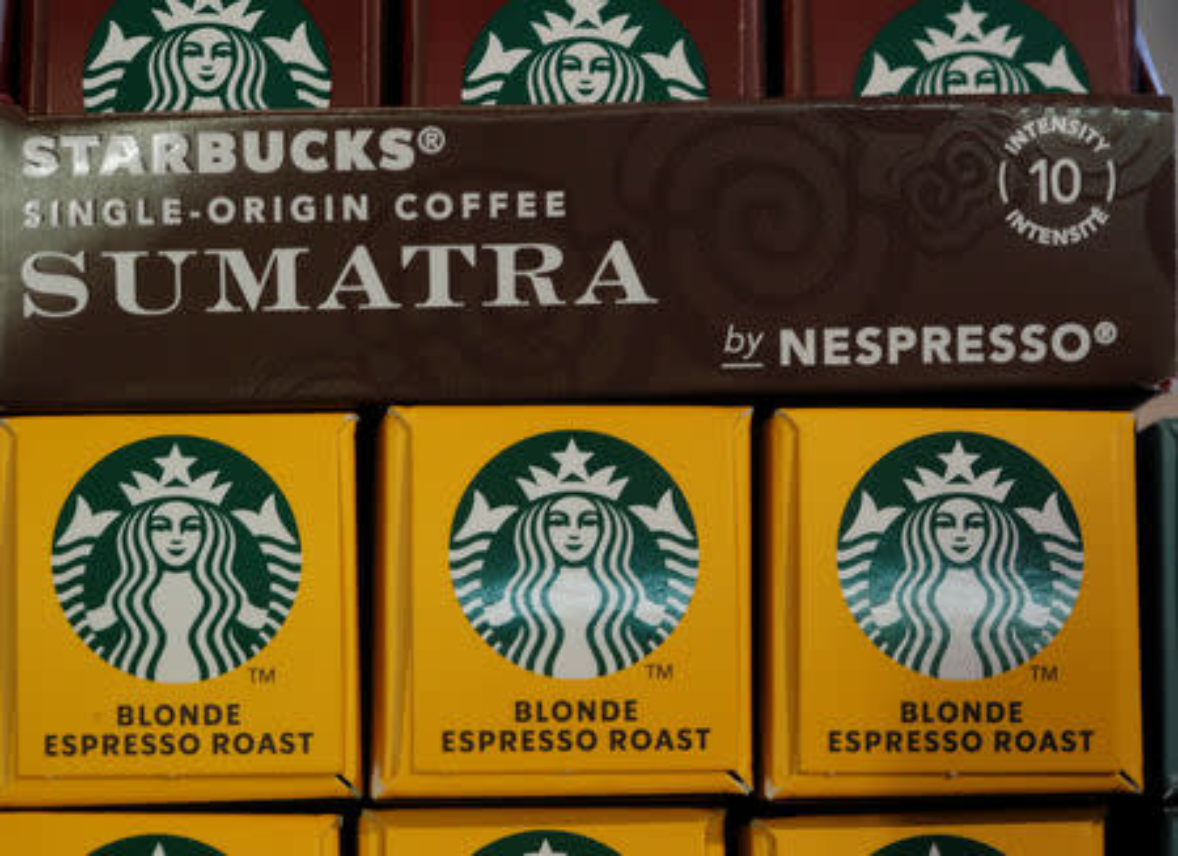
Confirm or deny: the yellow coffee box @ x=564, y=600 is wider than 2 centimetres. (yes/no) yes
